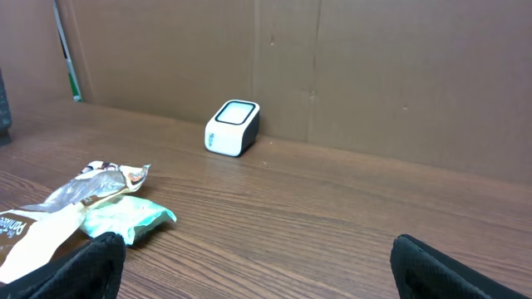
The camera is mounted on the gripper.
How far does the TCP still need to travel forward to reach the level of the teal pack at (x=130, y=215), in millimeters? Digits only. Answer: 206
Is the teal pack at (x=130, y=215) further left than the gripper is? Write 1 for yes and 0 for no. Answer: 1
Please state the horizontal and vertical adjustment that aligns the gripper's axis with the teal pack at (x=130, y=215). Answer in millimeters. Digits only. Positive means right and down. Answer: [-174, 152]
